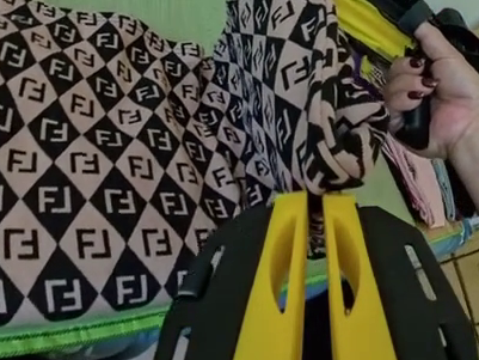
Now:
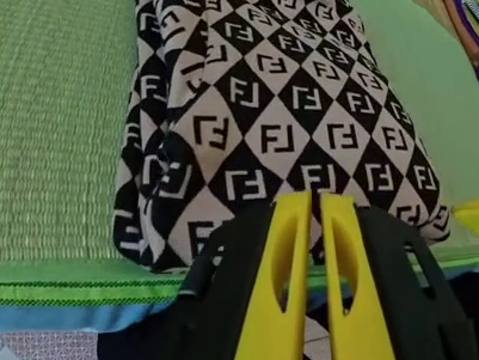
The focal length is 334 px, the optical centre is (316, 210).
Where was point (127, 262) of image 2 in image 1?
out of view
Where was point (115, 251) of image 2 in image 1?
out of view
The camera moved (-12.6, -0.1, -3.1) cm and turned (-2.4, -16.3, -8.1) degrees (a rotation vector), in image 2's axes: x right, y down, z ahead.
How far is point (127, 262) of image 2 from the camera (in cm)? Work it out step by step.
Same point in image 1: out of view, so can't triangulate
Depth ≈ 28.0 cm
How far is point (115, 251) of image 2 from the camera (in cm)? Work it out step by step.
Same point in image 1: out of view, so can't triangulate
Depth ≈ 27.5 cm
